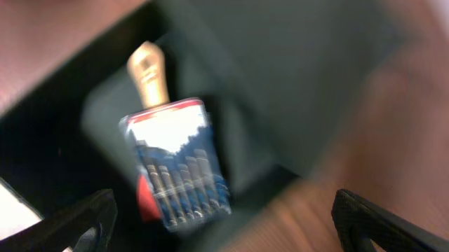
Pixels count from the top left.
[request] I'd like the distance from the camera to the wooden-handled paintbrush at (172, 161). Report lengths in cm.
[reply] Roughly 22.8 cm.
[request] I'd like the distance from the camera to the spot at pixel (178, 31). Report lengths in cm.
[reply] Roughly 24.8 cm.
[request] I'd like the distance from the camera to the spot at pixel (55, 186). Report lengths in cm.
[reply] Roughly 20.7 cm.
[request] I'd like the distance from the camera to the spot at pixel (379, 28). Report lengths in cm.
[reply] Roughly 28.3 cm.
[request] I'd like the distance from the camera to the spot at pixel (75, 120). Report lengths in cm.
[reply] Roughly 23.9 cm.
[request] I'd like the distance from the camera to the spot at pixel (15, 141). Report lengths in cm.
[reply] Roughly 19.5 cm.
